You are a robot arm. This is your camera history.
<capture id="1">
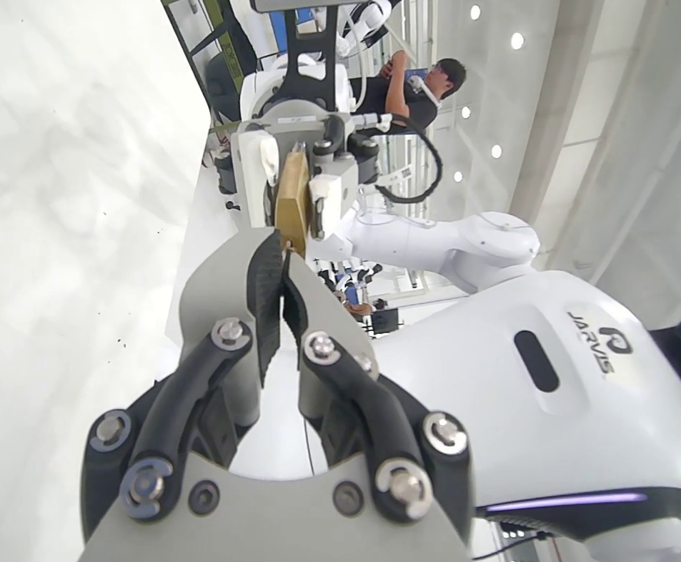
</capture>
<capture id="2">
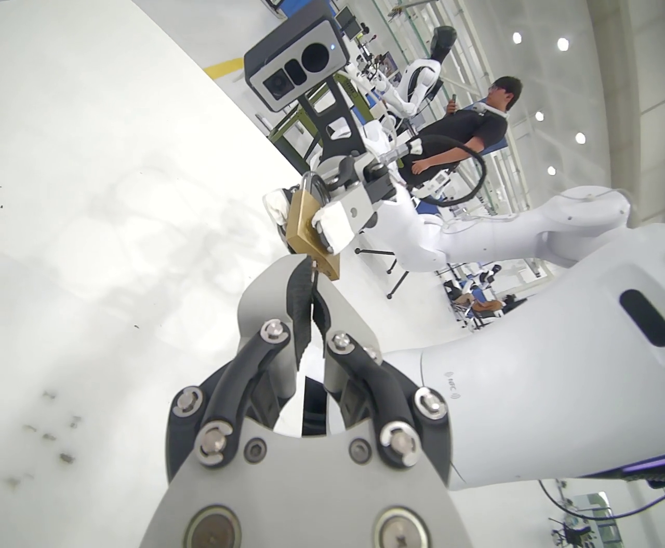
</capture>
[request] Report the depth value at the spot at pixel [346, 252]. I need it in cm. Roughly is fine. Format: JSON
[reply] {"result_cm": 240}
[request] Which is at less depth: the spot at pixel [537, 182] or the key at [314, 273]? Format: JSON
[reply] {"result": "key at [314, 273]"}
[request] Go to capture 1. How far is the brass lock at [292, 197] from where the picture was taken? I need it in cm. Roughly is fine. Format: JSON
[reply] {"result_cm": 12}
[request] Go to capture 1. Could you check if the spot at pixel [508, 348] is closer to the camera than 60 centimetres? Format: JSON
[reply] {"result": true}
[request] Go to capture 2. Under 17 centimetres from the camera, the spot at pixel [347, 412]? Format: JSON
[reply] {"result": true}
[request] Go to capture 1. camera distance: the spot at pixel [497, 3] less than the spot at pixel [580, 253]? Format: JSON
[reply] {"result": true}
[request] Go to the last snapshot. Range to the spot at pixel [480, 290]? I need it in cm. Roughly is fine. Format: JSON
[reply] {"result_cm": 438}
